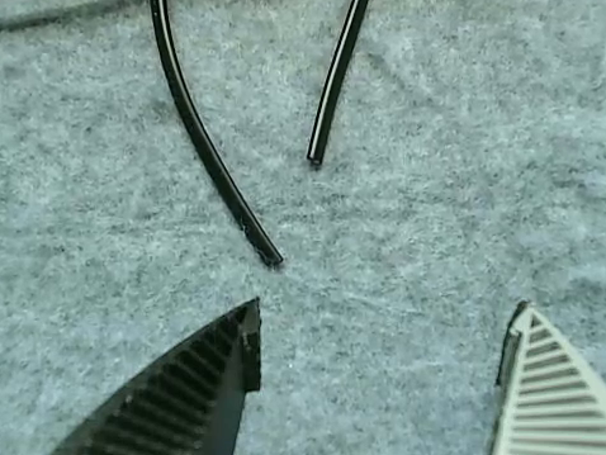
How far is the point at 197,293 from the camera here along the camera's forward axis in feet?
0.50

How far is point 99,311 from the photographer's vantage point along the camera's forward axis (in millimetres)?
151

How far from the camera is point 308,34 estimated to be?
0.551 ft

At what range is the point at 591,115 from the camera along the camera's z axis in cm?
16.9

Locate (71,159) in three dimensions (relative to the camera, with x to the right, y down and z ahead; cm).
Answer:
(-6.4, -1.9, 15.7)

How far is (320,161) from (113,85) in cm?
6.2

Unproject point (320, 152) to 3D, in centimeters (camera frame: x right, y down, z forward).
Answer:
(0.5, -2.1, 15.9)

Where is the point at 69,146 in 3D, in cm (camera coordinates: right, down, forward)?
(-6.5, -2.2, 15.8)

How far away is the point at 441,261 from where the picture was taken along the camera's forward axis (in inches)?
6.26

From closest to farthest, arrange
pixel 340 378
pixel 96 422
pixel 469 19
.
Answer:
pixel 96 422, pixel 340 378, pixel 469 19

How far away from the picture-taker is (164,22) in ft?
0.52

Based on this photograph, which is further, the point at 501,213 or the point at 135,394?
the point at 501,213

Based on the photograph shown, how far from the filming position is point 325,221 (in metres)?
0.16

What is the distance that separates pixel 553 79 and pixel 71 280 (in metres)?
0.15

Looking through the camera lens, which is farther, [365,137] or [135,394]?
[365,137]

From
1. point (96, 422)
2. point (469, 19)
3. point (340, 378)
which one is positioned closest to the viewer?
point (96, 422)

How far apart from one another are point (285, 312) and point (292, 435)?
32mm

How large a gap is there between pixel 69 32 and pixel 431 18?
0.10 m

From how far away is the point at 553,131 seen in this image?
0.549 ft

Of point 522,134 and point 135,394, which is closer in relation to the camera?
point 135,394

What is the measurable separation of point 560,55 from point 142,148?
12.5 centimetres

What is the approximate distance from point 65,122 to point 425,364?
0.390ft

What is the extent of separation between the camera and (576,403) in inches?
3.69
